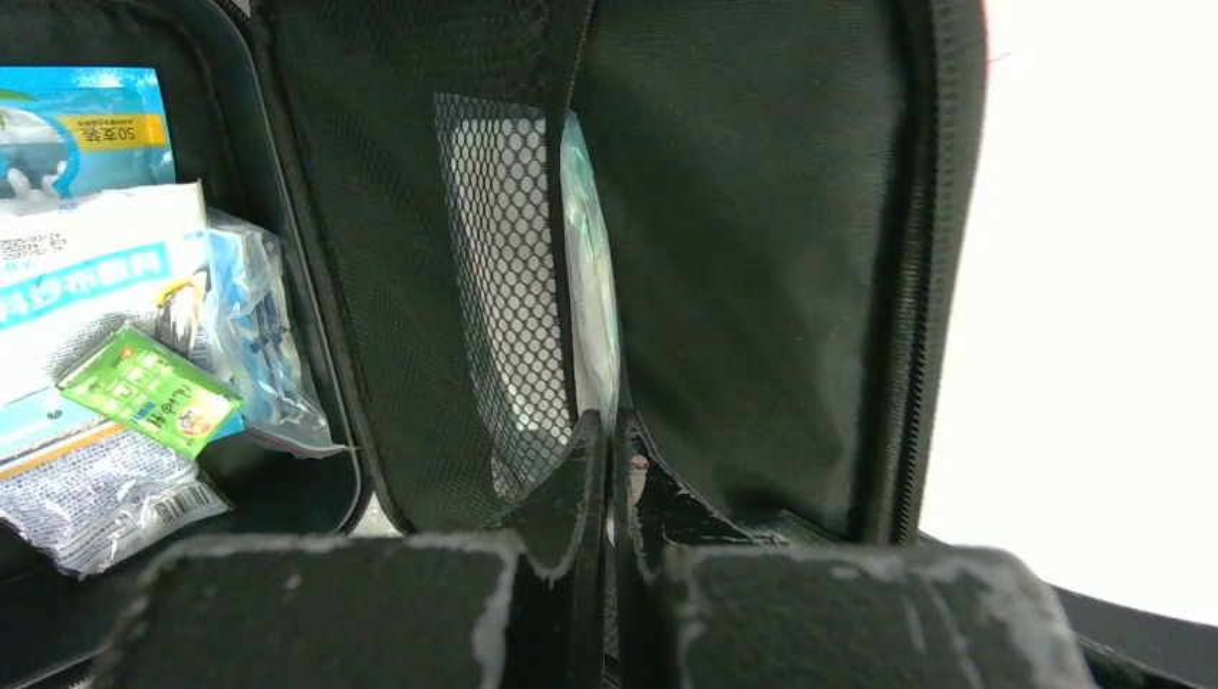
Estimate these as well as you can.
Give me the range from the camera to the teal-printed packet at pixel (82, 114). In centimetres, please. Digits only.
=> 23.8
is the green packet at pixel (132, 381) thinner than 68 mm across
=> yes
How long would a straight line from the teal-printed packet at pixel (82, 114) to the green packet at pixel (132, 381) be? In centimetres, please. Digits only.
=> 10.6
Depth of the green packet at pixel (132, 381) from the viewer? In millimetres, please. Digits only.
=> 254
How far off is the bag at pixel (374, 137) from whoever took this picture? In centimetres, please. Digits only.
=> 21.2
